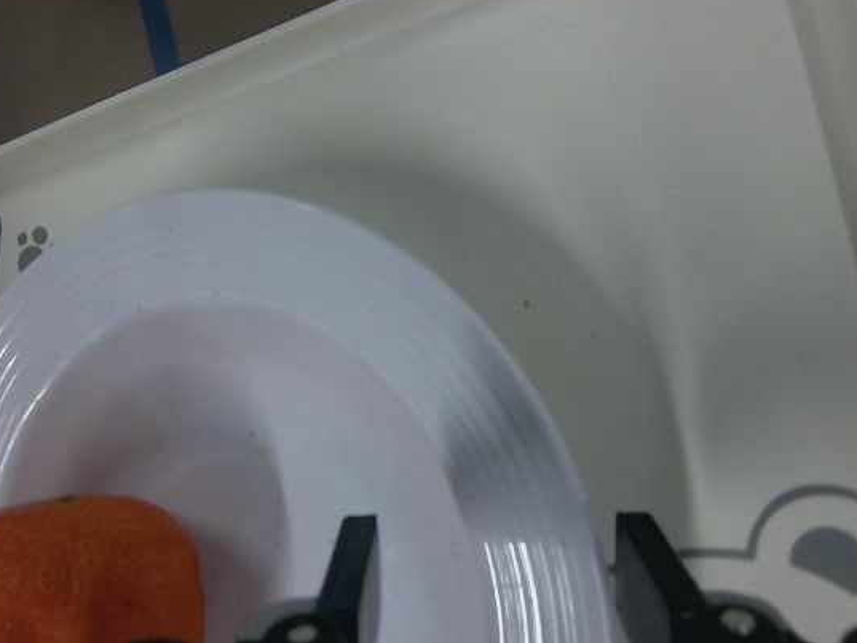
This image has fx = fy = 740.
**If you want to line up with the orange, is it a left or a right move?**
Left for the orange.

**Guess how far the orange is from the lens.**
It's about 18.0 cm away.

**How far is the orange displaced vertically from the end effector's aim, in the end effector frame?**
Move 1.7 cm down.

